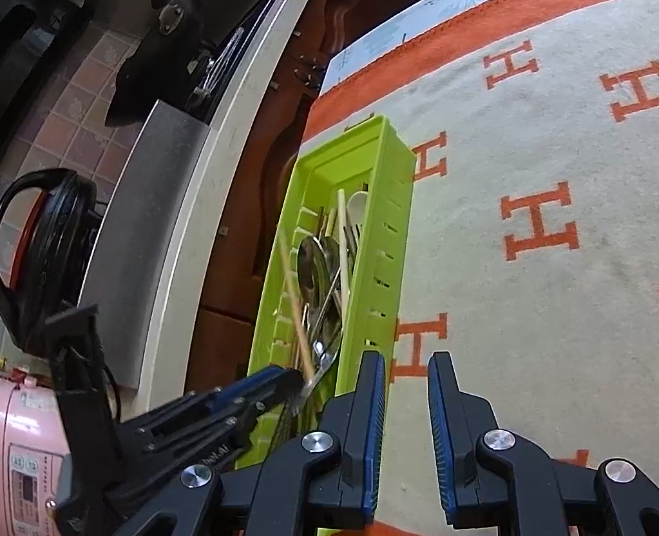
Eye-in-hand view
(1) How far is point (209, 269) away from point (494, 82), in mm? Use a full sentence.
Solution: The actual distance between point (209, 269) and point (494, 82) is close to 350 millimetres.
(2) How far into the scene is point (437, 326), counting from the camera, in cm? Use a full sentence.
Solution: Point (437, 326) has a depth from the camera of 24.0 centimetres.
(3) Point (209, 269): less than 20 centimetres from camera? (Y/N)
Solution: N
